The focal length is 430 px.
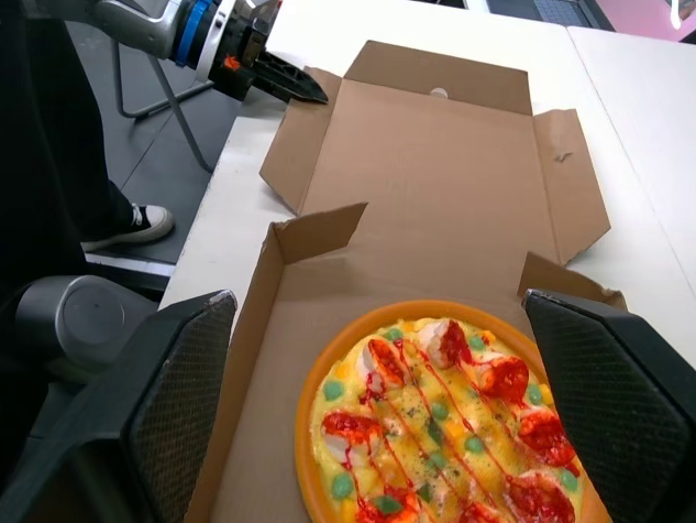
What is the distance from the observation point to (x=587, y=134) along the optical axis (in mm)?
463

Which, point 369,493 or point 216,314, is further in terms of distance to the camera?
point 369,493

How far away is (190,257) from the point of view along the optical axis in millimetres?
309

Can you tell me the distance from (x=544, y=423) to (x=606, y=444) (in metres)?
0.18

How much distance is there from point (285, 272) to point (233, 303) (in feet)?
0.67

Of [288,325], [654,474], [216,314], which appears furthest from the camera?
[288,325]

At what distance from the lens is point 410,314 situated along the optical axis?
11.06 inches

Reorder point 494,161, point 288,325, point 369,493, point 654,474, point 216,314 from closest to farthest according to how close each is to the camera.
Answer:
point 654,474, point 216,314, point 369,493, point 288,325, point 494,161

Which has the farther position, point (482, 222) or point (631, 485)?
point (482, 222)

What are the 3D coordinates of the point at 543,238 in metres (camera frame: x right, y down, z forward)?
(0.162, -0.019, 0.354)

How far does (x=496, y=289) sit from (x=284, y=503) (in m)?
0.20

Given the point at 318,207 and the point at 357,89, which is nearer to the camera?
the point at 318,207

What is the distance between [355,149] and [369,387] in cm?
22.9

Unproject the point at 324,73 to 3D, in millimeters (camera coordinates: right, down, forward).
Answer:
(-24, -197, 452)

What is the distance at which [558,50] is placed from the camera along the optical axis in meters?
0.57

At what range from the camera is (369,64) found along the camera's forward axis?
0.46 m

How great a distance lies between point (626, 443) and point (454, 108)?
0.43m

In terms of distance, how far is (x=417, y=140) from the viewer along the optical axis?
16.23 inches

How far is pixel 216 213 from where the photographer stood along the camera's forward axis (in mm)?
334

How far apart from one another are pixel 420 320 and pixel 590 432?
0.20 m

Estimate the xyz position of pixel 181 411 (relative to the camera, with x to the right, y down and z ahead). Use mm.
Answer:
(-27, 24, 70)

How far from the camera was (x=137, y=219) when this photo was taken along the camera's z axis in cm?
110.1

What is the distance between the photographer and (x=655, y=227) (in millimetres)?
388
